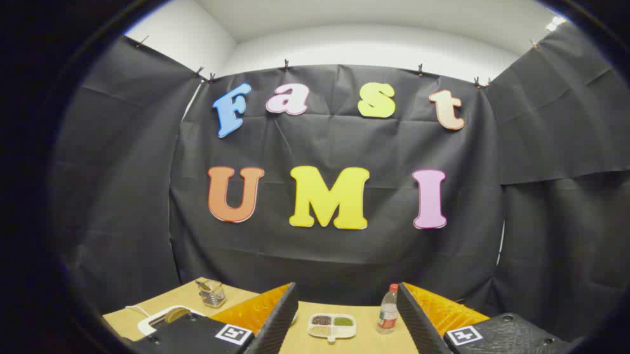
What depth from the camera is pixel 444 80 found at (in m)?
0.834

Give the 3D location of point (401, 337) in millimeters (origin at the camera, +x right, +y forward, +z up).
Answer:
(236, 399, -577)

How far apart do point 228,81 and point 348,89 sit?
79.3 cm

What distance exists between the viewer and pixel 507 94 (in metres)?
0.581

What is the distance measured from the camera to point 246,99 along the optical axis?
1.044m

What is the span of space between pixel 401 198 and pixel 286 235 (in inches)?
21.19

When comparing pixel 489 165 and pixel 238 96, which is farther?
pixel 238 96

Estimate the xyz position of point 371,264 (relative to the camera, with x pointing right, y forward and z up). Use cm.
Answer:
(23.3, 78.4, -43.6)

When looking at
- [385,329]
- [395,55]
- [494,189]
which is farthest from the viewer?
[395,55]

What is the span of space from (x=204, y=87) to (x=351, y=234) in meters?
1.392

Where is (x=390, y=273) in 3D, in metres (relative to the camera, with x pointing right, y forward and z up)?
(0.320, 0.764, -0.488)

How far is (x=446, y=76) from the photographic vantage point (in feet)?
2.744

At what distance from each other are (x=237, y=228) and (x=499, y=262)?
4.256ft

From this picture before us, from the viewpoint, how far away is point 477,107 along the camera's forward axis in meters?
0.749

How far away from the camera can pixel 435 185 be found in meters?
0.782

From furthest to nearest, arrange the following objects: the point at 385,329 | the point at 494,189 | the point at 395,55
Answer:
the point at 395,55, the point at 494,189, the point at 385,329

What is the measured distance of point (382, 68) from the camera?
0.925 metres

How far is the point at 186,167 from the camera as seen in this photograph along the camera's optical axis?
971 millimetres

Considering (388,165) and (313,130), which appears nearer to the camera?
(388,165)

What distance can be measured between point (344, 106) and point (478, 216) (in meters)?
0.868

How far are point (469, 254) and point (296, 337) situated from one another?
0.843 m

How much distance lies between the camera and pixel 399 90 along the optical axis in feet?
2.920

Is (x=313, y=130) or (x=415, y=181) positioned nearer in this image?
(x=415, y=181)
